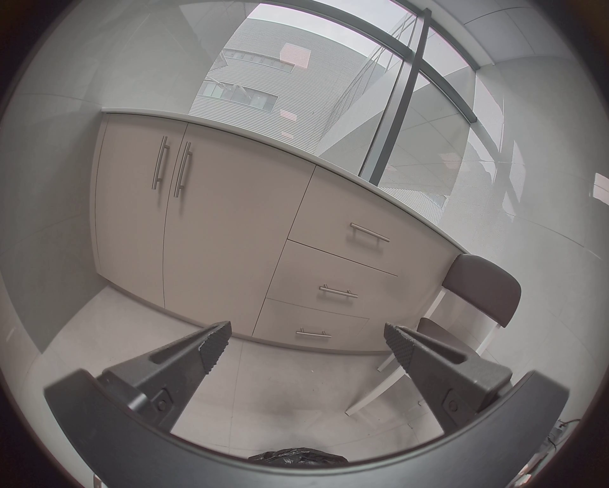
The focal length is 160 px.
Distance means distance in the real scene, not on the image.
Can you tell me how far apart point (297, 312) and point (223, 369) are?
0.385m

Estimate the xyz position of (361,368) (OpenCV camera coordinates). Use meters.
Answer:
(0.310, 0.682, 0.744)

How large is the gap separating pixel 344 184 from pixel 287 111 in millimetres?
780

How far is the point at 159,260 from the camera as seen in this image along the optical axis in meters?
0.437

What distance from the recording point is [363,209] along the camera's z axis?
46.4 cm

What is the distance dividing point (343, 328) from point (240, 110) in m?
1.295

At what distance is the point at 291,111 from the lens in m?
0.830

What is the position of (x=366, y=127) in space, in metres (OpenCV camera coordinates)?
(0.407, -0.775, 0.916)

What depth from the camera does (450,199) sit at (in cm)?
107.9

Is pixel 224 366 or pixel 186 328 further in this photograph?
pixel 186 328

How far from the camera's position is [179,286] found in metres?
0.480

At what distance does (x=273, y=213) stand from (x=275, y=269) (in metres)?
0.174

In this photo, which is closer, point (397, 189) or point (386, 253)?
point (386, 253)

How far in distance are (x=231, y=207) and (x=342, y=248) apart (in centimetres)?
34.3

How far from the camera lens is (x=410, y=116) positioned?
79.0cm

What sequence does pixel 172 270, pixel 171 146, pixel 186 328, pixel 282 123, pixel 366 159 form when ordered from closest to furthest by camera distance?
pixel 171 146, pixel 172 270, pixel 186 328, pixel 282 123, pixel 366 159

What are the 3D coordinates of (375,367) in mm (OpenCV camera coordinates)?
(408, 715, 774)

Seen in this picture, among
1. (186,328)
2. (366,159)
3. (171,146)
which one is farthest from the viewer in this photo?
(366,159)

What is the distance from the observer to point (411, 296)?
63.7 centimetres

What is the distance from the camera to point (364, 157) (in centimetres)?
97.1

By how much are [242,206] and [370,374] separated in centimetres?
101.4

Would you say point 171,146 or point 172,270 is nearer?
point 171,146

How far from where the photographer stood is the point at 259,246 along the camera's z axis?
466mm
